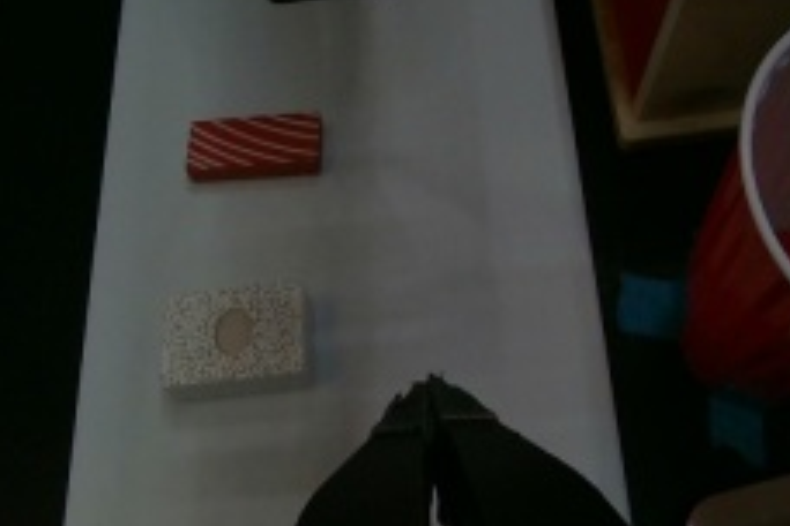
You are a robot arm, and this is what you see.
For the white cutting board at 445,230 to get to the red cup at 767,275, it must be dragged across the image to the right.
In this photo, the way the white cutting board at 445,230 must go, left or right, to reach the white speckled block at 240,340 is left.
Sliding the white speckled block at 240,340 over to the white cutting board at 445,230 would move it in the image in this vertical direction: up.
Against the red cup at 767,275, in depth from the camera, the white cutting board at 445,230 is farther.
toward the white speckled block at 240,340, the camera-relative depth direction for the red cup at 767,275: farther
